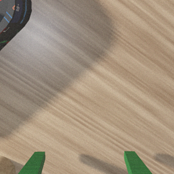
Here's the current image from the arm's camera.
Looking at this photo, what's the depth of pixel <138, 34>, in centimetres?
Its depth is about 15.2 centimetres.

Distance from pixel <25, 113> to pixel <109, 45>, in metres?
The distance is about 0.090 metres.

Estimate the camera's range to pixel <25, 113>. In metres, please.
That's 0.172 metres.

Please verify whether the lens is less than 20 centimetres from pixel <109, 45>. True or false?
True.

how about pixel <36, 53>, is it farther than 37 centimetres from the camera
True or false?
False.

